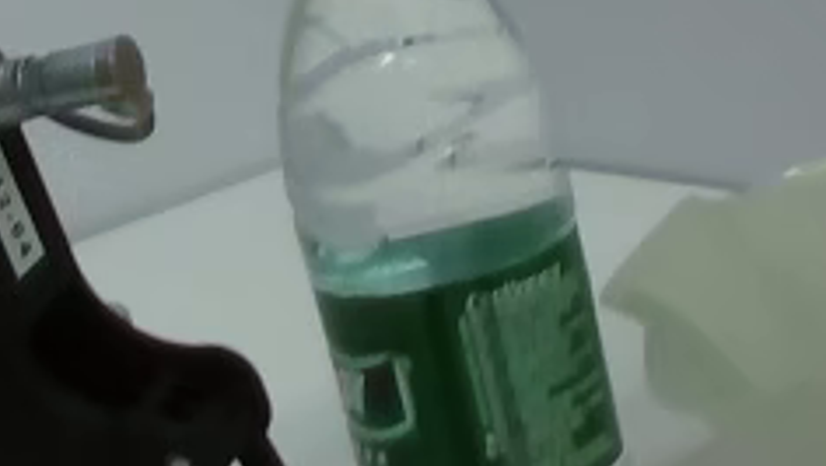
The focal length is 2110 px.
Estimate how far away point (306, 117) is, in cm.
44.3
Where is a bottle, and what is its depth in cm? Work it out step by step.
Location: (442, 250)
Edge pixels: (301, 253), (569, 186)
Size in pixels = √((569 - 301)² + (253 - 186)²) = 276 px
True size ≈ 5.8 cm
Depth = focal length · true size / size in pixels = 2110 · 5.8 / 276 = 44.3 cm
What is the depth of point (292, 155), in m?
0.45
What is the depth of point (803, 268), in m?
0.52
